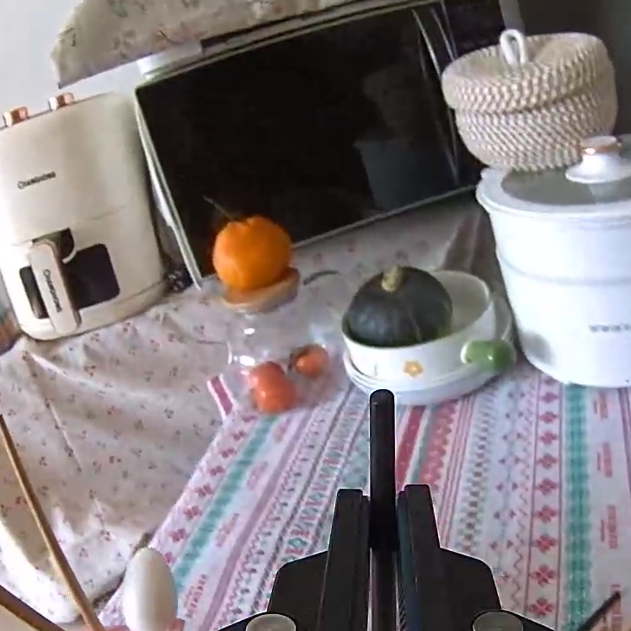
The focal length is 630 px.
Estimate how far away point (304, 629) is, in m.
0.077
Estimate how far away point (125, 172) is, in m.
0.747
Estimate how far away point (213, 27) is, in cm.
59.4
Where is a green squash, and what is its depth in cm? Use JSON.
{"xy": [400, 309], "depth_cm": 58.6}
